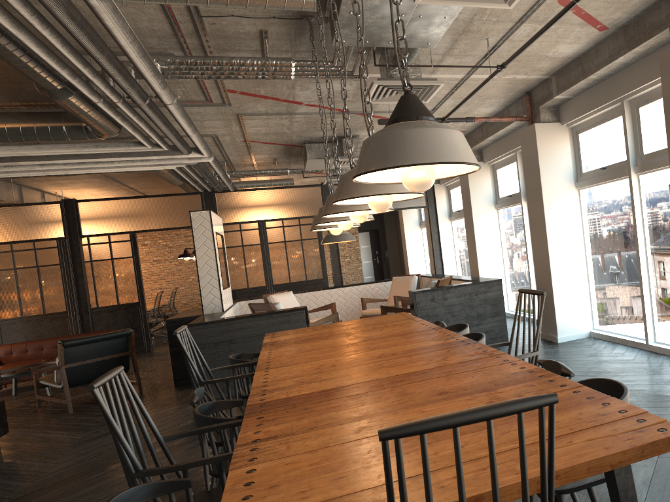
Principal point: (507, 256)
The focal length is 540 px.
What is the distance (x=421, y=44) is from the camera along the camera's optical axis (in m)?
4.09

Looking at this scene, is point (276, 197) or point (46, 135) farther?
point (276, 197)

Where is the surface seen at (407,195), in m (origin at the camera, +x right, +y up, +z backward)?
(-0.42, 0.26, -2.30)

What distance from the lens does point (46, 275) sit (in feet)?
30.9

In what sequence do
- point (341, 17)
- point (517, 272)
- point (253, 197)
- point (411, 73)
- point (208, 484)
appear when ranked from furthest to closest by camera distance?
point (253, 197) > point (517, 272) > point (411, 73) > point (341, 17) > point (208, 484)

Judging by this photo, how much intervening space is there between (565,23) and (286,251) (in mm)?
8158

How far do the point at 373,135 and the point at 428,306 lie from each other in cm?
531

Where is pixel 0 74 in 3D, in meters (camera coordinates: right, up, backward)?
(-4.04, 1.45, -4.33)

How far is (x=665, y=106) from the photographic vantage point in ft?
14.3

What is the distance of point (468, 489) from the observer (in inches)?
48.8

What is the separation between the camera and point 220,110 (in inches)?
236

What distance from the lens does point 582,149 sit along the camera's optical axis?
21.8 ft

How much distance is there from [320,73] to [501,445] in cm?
403

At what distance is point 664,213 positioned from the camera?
5356mm

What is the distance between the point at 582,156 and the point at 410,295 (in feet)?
8.90

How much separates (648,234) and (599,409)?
13.7ft

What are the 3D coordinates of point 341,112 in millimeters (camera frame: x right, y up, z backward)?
(-2037, 1764, -6642)

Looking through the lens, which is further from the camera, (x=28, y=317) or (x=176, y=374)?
(x=28, y=317)

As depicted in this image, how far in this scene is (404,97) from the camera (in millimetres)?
1511

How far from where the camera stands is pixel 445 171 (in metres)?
1.70

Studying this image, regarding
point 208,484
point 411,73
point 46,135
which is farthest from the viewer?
point 46,135

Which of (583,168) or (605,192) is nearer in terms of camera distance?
(605,192)

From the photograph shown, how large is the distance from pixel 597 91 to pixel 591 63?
49cm
